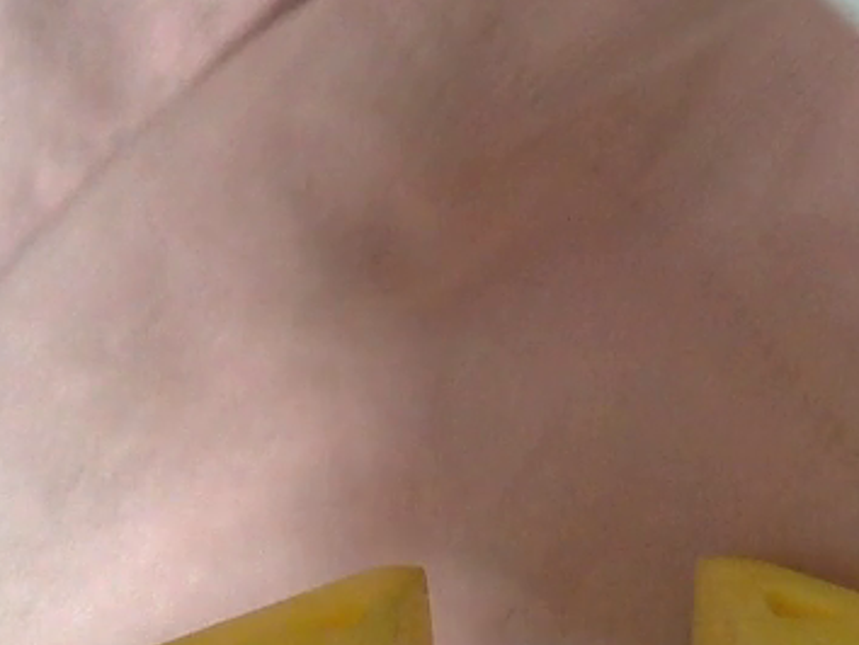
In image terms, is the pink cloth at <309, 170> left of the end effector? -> Yes
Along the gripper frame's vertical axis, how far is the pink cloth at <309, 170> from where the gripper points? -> Up: 0.031 metres.
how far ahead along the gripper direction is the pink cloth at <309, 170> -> Roughly 0.039 metres.
